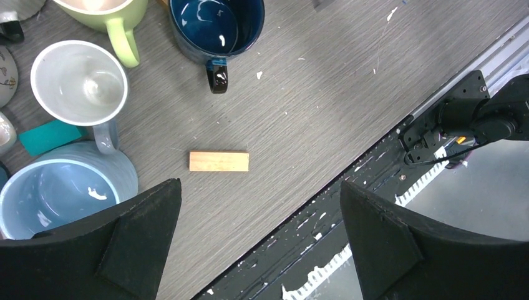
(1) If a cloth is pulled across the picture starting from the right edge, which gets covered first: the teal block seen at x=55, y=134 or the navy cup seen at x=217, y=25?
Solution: The navy cup
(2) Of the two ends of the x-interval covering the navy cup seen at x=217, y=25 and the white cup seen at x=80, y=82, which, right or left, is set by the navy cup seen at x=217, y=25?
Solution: Right
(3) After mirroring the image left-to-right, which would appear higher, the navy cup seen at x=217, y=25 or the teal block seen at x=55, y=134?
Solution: The navy cup
